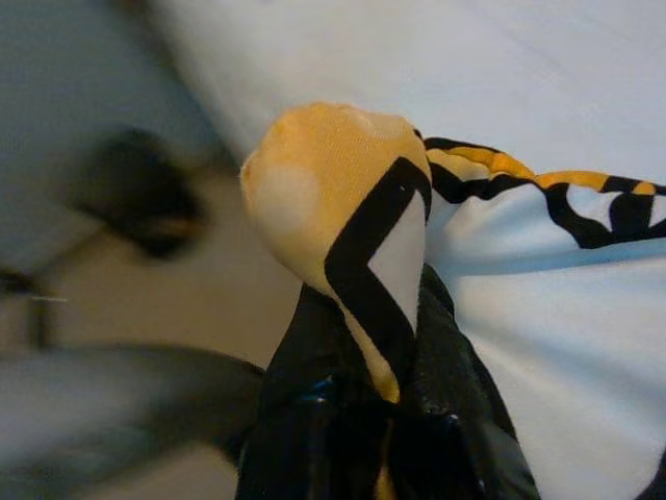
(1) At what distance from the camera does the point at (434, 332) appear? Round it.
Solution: 0.07 meters.
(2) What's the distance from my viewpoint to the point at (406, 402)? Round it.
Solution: 0.06 meters.
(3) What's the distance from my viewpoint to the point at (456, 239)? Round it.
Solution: 0.10 meters.
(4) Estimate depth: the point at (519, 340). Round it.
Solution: 0.10 meters.
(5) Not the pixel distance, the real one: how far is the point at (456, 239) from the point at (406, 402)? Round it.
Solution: 0.05 meters.
